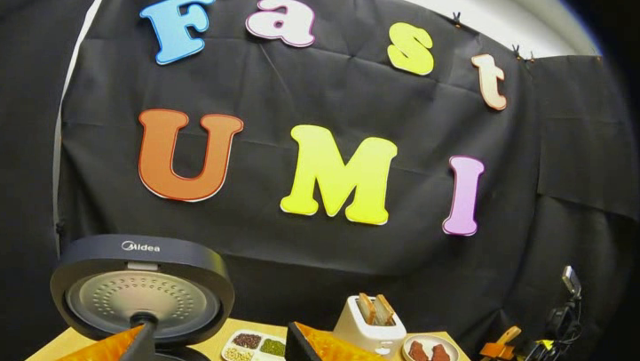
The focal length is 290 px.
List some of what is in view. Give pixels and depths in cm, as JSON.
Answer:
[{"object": "rice cooker lid", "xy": [143, 294], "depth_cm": 25.8}]

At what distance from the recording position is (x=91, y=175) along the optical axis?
2.127ft

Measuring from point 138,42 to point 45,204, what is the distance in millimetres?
688

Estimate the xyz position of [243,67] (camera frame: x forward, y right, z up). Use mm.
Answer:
(788, -208, 400)

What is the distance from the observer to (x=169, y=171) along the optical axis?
728mm

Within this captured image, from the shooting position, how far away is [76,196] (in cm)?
63.9

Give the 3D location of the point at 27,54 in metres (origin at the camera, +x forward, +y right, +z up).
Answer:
(0.386, -0.745, 0.458)

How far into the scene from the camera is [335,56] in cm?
83.9

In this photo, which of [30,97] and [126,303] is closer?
[126,303]

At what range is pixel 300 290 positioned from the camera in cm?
78.7

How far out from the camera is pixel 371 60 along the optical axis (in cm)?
86.1

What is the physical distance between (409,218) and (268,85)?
0.620m

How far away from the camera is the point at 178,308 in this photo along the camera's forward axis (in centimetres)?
29.4

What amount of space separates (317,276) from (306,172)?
0.347 meters

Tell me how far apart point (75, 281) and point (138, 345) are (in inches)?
7.34

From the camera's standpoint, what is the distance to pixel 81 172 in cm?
63.4

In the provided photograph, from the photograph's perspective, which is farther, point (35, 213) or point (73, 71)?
point (73, 71)

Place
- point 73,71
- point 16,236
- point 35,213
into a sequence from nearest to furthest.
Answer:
point 16,236
point 35,213
point 73,71
